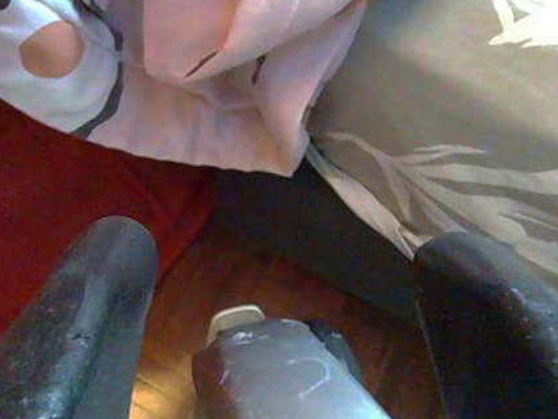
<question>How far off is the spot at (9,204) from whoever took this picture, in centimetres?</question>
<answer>Approximately 33.8 cm.</answer>
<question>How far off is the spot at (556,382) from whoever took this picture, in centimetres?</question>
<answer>Approximately 6.4 cm.</answer>
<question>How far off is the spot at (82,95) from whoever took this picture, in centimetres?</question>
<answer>Approximately 25.5 cm.</answer>
